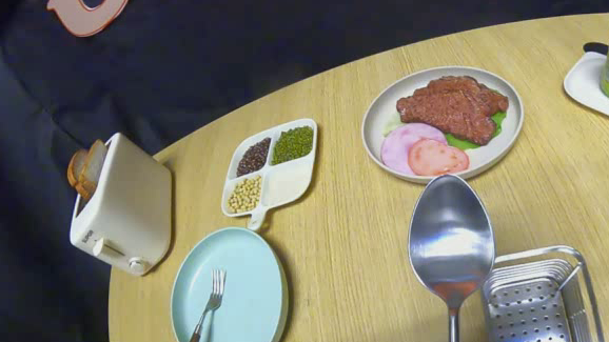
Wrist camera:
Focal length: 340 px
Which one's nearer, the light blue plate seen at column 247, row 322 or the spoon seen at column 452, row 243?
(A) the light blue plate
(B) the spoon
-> B
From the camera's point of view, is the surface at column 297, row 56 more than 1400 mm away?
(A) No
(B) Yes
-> A
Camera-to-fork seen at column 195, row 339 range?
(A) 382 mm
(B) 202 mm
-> A
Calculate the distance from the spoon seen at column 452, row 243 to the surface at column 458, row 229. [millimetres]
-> 8 mm
